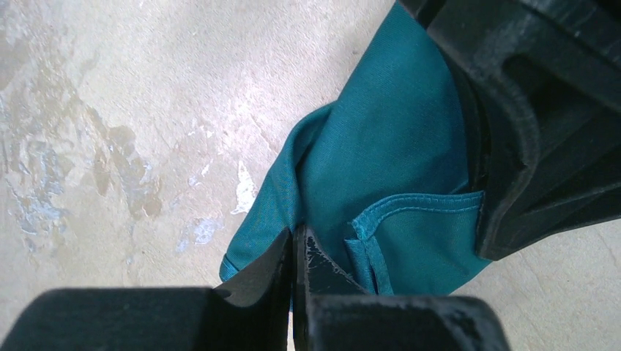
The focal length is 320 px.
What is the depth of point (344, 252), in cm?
15.6
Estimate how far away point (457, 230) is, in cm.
14.0
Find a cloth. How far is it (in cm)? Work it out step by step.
Position in the image: (367, 177)
Edges: (293, 128), (474, 276)
Size in pixels = sqrt((474 - 293)^2 + (276 - 128)^2) = 234 px
Actual size ≈ 11.2 cm
Depth = focal length * actual size / size in pixels = 320 * 11.2 / 234 = 15.3 cm
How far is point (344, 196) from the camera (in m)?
0.15
